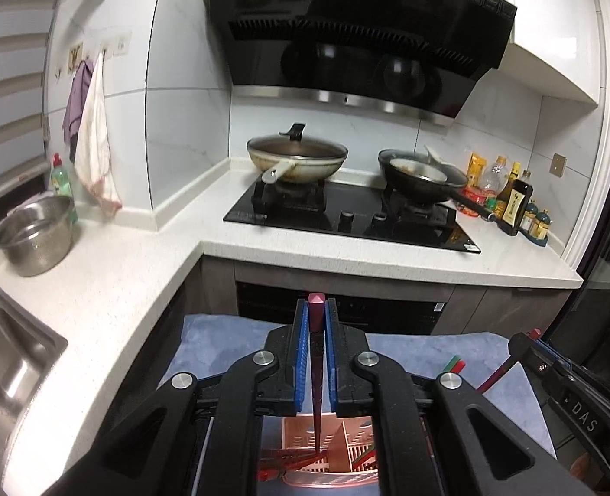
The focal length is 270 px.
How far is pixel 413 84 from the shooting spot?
2.491 feet

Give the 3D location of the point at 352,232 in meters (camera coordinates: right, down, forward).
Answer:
(0.127, -0.042, 0.708)

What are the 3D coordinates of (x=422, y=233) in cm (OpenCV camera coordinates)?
(35.0, -4.0, 74.1)

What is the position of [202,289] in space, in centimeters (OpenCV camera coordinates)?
(-28.0, 11.4, 68.2)

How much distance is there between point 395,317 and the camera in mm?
712

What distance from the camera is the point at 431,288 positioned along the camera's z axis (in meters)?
0.649

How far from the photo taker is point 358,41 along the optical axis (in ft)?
2.141

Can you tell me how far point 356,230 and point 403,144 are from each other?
21.54 inches

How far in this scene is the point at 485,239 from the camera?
0.779 metres

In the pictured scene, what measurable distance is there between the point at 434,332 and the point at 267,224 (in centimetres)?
60.6

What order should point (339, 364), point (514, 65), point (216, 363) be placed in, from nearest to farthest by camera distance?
1. point (339, 364)
2. point (216, 363)
3. point (514, 65)

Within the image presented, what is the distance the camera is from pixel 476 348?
1.470ft

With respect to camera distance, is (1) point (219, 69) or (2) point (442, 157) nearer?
(1) point (219, 69)

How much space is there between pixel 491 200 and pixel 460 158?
239mm

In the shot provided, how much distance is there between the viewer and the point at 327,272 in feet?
2.098

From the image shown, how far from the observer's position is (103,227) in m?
0.597

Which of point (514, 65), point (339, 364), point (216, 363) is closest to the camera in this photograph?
point (339, 364)

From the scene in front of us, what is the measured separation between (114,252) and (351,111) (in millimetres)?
951

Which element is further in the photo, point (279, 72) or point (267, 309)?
point (279, 72)

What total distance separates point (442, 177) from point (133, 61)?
961 mm

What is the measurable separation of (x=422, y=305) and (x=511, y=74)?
1.120m

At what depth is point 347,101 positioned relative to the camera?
2.876ft

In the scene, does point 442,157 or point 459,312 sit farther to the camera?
point 442,157
